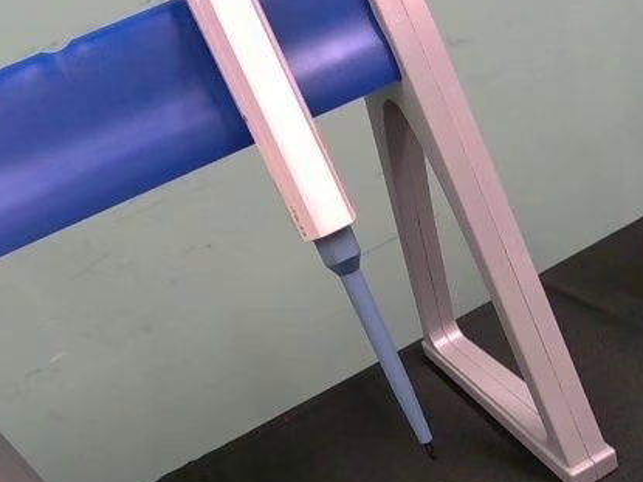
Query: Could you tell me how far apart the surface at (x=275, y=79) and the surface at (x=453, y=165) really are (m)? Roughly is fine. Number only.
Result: 0.08
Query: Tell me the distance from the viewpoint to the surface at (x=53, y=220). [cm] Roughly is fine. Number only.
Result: 26
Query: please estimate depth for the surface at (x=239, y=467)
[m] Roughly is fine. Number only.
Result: 0.38
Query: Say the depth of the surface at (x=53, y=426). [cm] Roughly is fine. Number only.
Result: 66
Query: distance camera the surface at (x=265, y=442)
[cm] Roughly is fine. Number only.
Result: 39
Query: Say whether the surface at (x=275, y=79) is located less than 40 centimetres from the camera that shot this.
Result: yep
